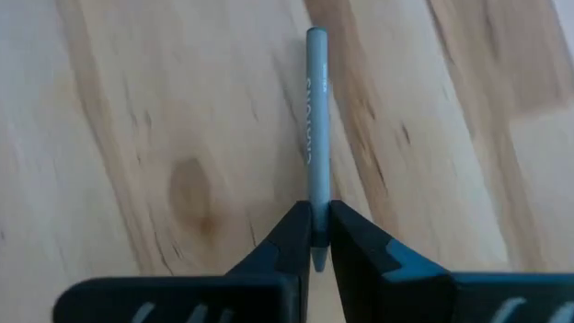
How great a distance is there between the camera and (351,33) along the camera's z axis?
113 millimetres

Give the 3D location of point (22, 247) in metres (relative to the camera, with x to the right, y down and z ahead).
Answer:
(-0.109, 0.035, 0.125)

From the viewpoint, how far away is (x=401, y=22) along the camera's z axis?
112 millimetres

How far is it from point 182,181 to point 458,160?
0.348ft

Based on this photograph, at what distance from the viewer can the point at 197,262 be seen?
0.118 meters

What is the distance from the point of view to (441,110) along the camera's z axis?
110 mm

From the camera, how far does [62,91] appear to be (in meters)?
0.124

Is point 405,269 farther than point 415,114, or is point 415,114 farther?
point 415,114

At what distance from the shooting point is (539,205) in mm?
106

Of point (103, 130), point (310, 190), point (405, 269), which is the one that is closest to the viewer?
point (405, 269)

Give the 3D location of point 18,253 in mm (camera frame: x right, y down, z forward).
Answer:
(-111, 38, 125)

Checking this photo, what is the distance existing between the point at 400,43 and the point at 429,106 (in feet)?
0.086

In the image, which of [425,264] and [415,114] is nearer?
[425,264]

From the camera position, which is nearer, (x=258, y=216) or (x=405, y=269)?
(x=405, y=269)

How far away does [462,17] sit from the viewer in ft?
0.359

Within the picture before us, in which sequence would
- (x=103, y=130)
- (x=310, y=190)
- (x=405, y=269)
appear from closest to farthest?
(x=405, y=269)
(x=310, y=190)
(x=103, y=130)

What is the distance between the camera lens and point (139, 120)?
0.121 m

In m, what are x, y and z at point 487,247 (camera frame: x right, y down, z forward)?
(0.075, 0.032, 0.107)

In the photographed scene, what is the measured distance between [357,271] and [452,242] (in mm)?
58

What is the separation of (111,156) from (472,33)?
0.149m

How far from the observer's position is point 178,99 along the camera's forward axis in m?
0.119

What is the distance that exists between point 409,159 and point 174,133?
3.62 inches

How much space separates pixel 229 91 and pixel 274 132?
2.4cm
